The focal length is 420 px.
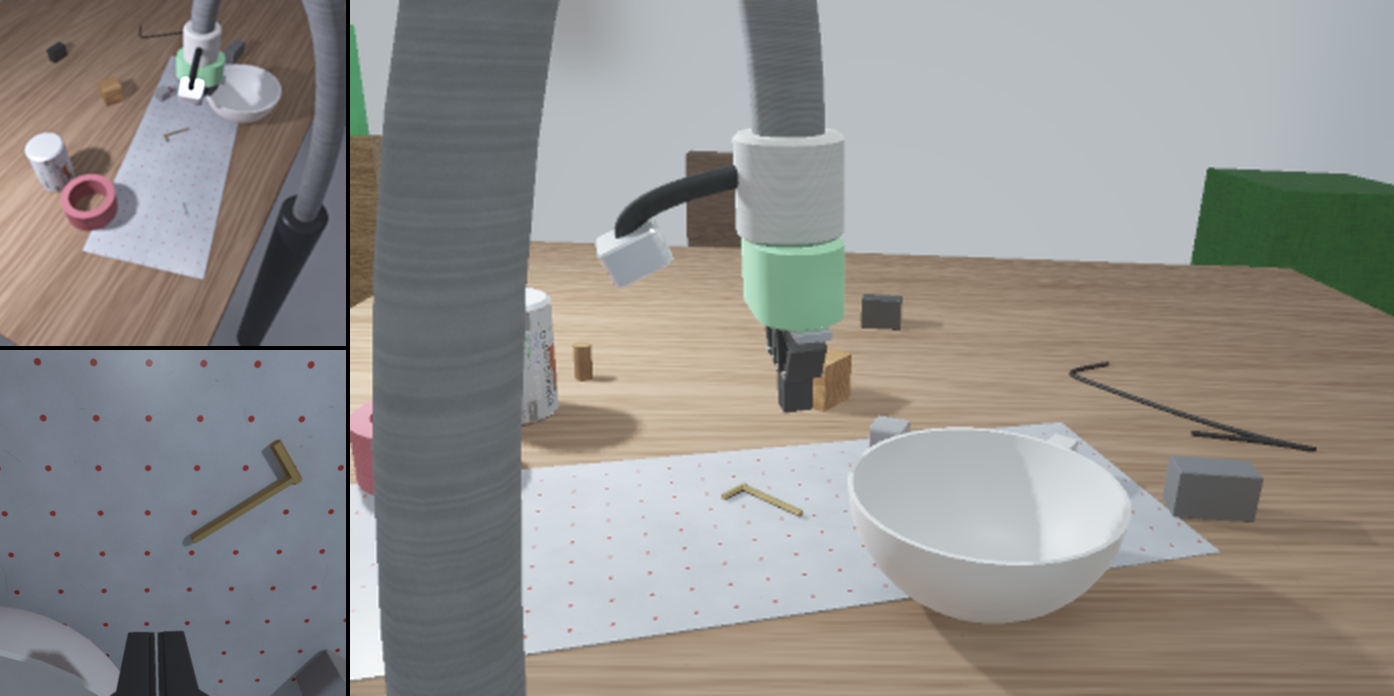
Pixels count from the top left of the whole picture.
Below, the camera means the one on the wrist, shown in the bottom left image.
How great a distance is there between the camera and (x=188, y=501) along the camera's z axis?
0.217 metres

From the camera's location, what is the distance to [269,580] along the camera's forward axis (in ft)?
0.799

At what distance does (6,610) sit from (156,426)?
111 millimetres

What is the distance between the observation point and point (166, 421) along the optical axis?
198 millimetres

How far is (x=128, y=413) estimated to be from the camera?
194 millimetres

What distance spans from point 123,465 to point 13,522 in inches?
2.56

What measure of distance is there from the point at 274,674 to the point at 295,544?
0.097 meters

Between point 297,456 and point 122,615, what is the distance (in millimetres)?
131

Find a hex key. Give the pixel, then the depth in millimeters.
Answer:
(258,497), 214 millimeters

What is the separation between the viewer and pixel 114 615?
24.5 cm

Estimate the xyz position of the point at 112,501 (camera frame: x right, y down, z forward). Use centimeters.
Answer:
(-3.1, -1.1, 21.3)

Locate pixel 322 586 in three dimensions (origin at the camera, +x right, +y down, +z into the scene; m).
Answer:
(0.087, 0.037, 0.249)

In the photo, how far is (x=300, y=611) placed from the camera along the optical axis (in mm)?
256

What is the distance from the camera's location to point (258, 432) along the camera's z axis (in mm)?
204

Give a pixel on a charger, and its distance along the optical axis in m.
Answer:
[332,677], 0.253 m

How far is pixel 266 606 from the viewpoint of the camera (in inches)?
9.91
